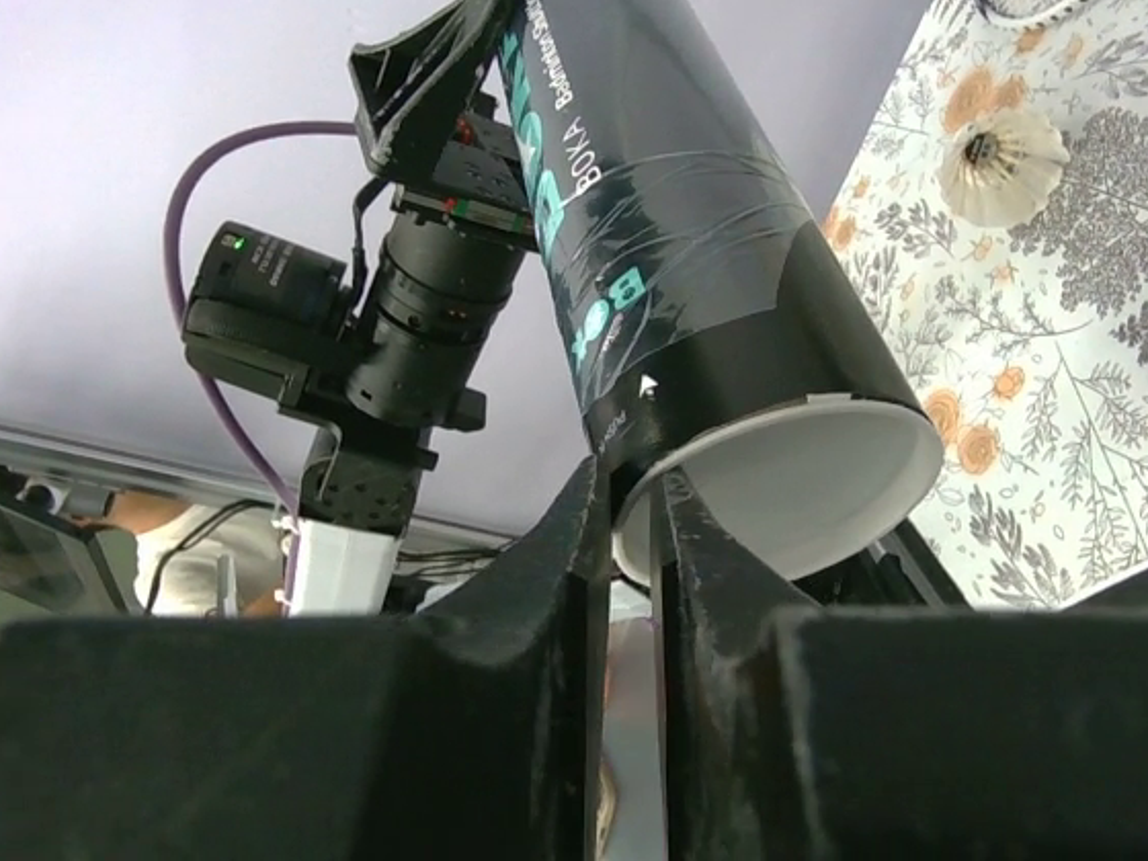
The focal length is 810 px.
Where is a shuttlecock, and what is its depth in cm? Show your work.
Pixel: (1001, 173)
Endpoints: (974, 224), (1031, 110)
Apparent size = √((1031 − 974)² + (224 − 110)²) = 127 px
Actual size ≈ 6.7 cm
Depth = focal length × actual size / apparent size = 810 × 6.7 / 127 = 42.7 cm
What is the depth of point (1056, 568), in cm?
36.3
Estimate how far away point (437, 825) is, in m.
0.039
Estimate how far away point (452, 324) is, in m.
0.343
